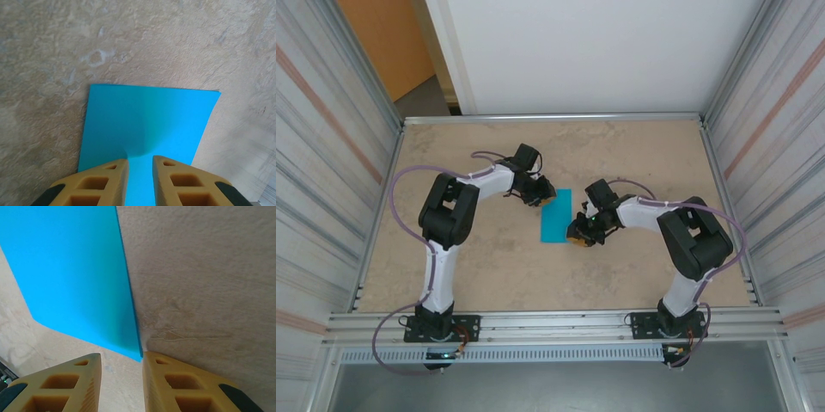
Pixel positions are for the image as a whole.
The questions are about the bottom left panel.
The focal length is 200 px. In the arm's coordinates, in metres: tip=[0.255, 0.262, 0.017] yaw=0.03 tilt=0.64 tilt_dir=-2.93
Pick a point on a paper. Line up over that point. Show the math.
Paper: pixel (62, 256)
Where the gripper would land: (131, 351)
Gap right in the image: about -0.042 m
Gap up in the image: about 0.040 m
Image right, in the arm's axes = (cos(yaw), sin(yaw)) = (cos(0.03), sin(0.03)) = (1.000, 0.030)
Image up, in the arm's axes = (-sin(yaw), cos(yaw)) = (-0.030, 1.000)
Move = gap right * image right + gap up * image up = -0.042 * (1.000, 0.030) + 0.040 * (-0.030, 1.000) = (-0.043, 0.039) m
Target = tip + move = (0.255, 0.262) + (-0.043, 0.039) = (0.212, 0.301) m
Length of the move = sqrt((-0.043)^2 + 0.039^2) = 0.058 m
Lined up to begin with (within 0.02 m)? 0.058 >= 0.02, so no
